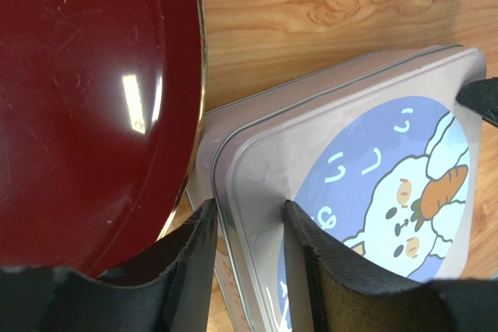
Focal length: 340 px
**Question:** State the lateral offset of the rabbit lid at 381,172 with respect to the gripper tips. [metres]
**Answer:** Roughly 0.071 meters right for the rabbit lid at 381,172.

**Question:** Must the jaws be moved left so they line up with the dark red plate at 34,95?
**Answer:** yes

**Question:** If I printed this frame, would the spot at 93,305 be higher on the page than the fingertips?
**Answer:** No.

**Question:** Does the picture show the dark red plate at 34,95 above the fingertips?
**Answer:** Yes.

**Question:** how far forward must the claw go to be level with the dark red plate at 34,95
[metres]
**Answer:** 0.029 meters more.

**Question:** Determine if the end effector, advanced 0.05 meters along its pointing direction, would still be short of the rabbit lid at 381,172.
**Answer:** no

